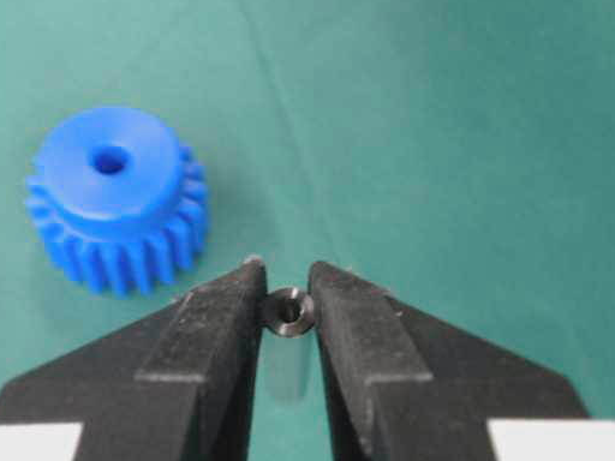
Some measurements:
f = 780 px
How far is pixel (376, 174) from me, looking through this camera?
0.34 m

Depth of pixel (521, 429) from the viewer?
0.08 m

What's the depth to pixel (120, 275)?
0.28 m

